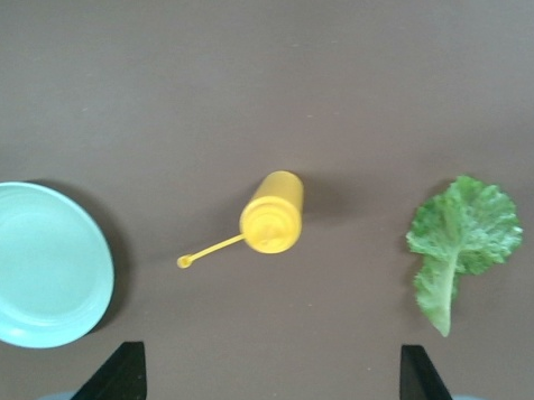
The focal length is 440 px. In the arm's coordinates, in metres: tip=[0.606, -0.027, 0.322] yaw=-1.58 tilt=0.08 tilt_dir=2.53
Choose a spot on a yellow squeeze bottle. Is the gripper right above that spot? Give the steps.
Yellow squeeze bottle: at (272, 222)
Where the gripper would land: (301, 228)
Gap right in the image ≈ -0.022 m
Gap up in the image ≈ 0.008 m
Image right, in the arm's axes = (cos(yaw), sin(yaw)) = (cos(-1.58), sin(-1.58)) = (-0.009, -1.000)
Image up, in the arm's axes = (-sin(yaw), cos(yaw)) = (1.000, -0.009)
Move = gap right × image right + gap up × image up = -0.022 × (-0.009, -1.000) + 0.008 × (1.000, -0.009) = (0.008, 0.022) m
Target = tip + move = (0.606, -0.027) + (0.008, 0.022) = (0.614, -0.005) m
Length of the move = √(0.008² + 0.022²) = 0.023 m
Lined up (within 0.02 m)? 0.023 ≥ 0.02, so no
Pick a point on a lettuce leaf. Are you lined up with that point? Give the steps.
Lettuce leaf: at (466, 231)
Where the gripper would land: (301, 228)
Gap right in the image ≈ 0.171 m
Gap up in the image ≈ -0.035 m
Image right, in the arm's axes = (cos(yaw), sin(yaw)) = (cos(-1.58), sin(-1.58)) = (-0.009, -1.000)
Image up, in the arm's axes = (-sin(yaw), cos(yaw)) = (1.000, -0.009)
Move = gap right × image right + gap up × image up = 0.171 × (-0.009, -1.000) + (-0.035) × (1.000, -0.009) = (-0.037, -0.171) m
Target = tip + move = (0.606, -0.027) + (-0.037, -0.171) = (0.569, -0.198) m
Length of the move = √((-0.037)² + (-0.171)²) = 0.175 m
Lined up (within 0.02 m)? 0.175 ≥ 0.02, so no
